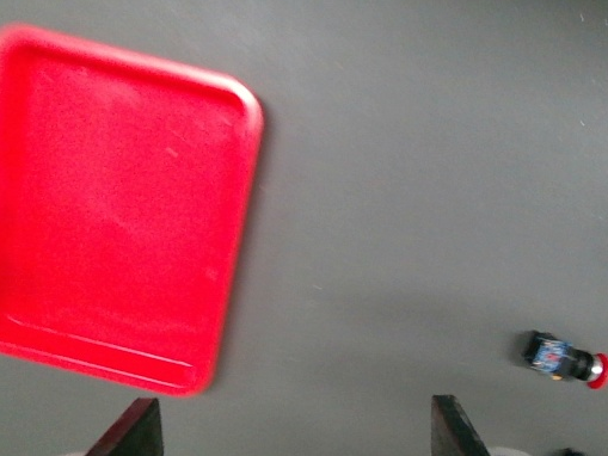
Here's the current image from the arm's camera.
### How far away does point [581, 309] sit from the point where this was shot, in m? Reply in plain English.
The z-distance from the camera to point [581, 309] is 0.464 m.

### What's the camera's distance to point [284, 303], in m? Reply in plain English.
Along the camera's viewing axis, point [284, 303] is 0.492 m out.

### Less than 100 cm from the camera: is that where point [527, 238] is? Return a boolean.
True

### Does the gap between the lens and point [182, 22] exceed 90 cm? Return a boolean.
False

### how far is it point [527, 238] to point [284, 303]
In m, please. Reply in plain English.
The distance from point [527, 238] to point [284, 303] is 0.260 m.

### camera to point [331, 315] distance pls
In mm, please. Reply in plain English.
The depth of point [331, 315] is 490 mm.

